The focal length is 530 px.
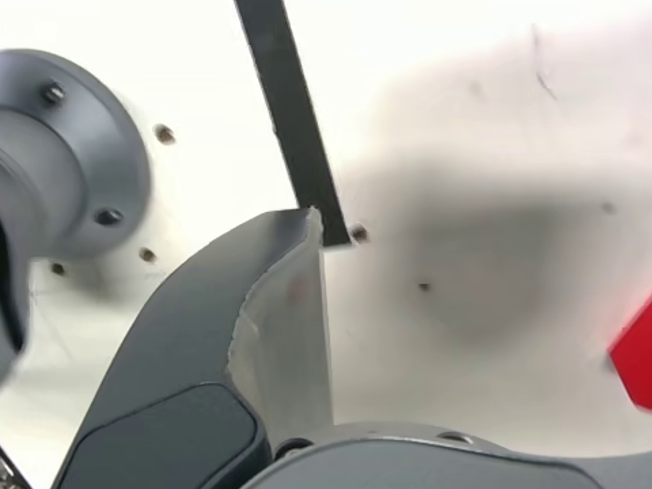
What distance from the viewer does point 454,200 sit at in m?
0.244

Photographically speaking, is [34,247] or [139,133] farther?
[139,133]

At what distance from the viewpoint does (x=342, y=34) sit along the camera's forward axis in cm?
21.7

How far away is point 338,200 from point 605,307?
14.0cm

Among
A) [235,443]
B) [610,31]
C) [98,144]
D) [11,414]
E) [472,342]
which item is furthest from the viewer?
[11,414]

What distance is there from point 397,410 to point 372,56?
0.655 ft

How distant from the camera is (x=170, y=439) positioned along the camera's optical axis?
0.069 m

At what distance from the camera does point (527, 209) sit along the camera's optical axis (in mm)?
242

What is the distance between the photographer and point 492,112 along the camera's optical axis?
0.224m

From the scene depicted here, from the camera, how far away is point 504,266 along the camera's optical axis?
25.7 cm

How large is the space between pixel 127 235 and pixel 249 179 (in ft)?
0.232

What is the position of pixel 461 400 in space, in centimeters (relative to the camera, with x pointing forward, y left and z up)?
(30.0, -7.7, -8.9)

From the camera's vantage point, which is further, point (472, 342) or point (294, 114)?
point (472, 342)

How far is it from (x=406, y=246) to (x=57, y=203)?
0.521ft

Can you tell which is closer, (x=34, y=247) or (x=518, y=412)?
(x=34, y=247)

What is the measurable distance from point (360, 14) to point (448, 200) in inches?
3.49

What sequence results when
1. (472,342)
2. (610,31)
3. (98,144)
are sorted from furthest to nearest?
(472,342) > (98,144) > (610,31)

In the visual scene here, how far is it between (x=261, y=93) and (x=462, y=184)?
0.098 metres

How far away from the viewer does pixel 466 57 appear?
0.215 meters

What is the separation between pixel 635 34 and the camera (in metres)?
0.203

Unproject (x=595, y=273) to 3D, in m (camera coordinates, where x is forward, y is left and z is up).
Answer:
(0.252, -0.127, -0.014)

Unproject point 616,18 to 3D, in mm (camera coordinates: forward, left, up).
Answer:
(202, -108, 84)

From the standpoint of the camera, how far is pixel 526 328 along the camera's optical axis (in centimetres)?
27.2
